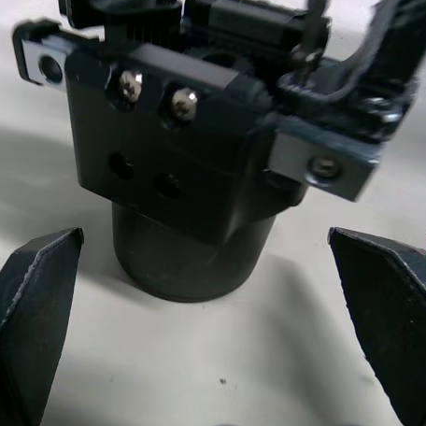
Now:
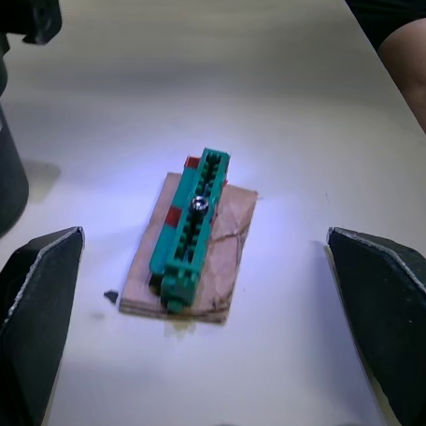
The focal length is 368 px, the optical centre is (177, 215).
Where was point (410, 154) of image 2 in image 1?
out of view
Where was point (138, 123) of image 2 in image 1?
hidden
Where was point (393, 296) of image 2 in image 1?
on the gripper
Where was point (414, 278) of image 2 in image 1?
on the gripper
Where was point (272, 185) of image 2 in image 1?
out of view
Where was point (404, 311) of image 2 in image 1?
on the gripper
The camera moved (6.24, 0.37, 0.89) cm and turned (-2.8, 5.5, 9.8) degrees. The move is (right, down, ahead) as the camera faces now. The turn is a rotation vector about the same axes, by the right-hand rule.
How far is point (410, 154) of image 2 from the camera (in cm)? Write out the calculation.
Match in image 1: out of view, so can't triangulate
Depth ≈ 13.6 cm
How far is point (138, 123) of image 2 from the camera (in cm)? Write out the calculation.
Match in image 1: hidden, so can't triangulate
Depth ≈ 14.4 cm
